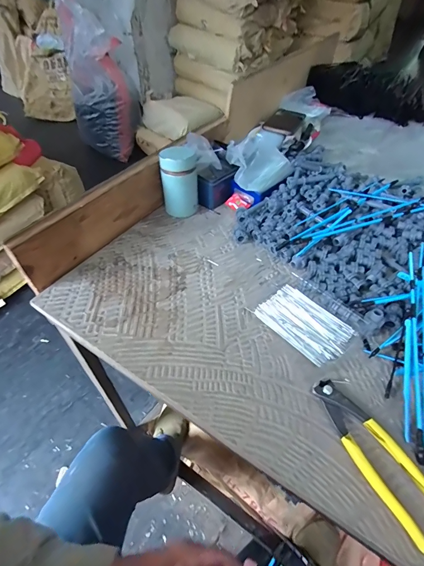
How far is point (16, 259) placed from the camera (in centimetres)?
45.0

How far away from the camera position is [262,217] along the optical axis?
1.949 feet

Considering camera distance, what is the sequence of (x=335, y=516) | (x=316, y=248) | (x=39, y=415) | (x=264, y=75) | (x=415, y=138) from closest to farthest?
(x=335, y=516) < (x=316, y=248) < (x=264, y=75) < (x=415, y=138) < (x=39, y=415)

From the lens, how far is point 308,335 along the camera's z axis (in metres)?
0.440

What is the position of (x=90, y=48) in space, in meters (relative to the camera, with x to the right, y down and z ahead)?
(-0.668, -1.288, 1.784)

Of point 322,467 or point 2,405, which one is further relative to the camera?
point 2,405

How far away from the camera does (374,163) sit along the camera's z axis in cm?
75.1

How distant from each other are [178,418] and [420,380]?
2.269 feet

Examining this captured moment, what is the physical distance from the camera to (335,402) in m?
0.368

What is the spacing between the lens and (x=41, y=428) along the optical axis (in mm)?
1078

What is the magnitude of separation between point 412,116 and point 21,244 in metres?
1.002

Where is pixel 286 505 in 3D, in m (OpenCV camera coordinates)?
(0.182, 0.545, 0.793)

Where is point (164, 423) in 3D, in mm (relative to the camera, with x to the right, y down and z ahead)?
(-133, 399, 917)

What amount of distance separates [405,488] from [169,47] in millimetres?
2521

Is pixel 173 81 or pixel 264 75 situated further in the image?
pixel 173 81

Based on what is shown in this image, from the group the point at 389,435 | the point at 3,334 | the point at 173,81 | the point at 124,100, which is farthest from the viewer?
the point at 173,81

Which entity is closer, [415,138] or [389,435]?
[389,435]

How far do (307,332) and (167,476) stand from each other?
21.83 inches

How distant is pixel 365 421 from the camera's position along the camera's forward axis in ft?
1.157

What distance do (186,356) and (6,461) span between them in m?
0.950

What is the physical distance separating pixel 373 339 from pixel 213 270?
9.96 inches

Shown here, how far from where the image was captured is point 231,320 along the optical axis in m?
0.461

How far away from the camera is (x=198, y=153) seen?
0.605m
